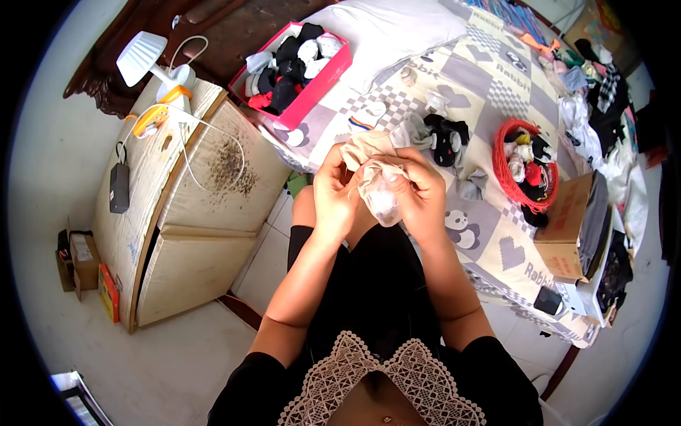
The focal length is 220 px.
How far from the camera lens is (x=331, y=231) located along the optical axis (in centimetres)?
26.5

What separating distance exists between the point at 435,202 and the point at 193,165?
50.5cm

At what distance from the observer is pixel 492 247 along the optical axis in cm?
51.6

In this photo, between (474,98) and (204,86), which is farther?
(474,98)

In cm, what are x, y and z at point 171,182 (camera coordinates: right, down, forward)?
(-38.1, -6.4, 37.9)

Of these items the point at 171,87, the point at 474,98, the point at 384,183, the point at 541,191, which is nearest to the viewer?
the point at 384,183

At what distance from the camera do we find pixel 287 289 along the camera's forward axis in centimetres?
32.4

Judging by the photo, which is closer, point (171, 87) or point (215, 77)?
point (171, 87)

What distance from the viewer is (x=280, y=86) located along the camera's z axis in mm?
464

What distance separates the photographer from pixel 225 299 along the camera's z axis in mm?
933

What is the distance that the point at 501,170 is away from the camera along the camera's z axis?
1.532 feet

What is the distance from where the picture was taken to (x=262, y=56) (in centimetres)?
46.1

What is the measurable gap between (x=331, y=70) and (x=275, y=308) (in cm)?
58.5

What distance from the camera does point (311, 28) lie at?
46.9cm

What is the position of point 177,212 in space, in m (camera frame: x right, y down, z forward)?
(-0.409, 0.005, 0.432)

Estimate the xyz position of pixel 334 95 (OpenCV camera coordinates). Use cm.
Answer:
(-2.1, -34.5, 59.2)

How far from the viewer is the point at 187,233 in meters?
0.498

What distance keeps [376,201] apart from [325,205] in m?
0.063

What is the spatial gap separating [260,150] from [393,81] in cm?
48.6

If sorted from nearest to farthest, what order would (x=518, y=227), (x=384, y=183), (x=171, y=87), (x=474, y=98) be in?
(x=384, y=183)
(x=171, y=87)
(x=518, y=227)
(x=474, y=98)

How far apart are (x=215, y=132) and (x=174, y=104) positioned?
13.1 centimetres

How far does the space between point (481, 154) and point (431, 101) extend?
0.725 feet
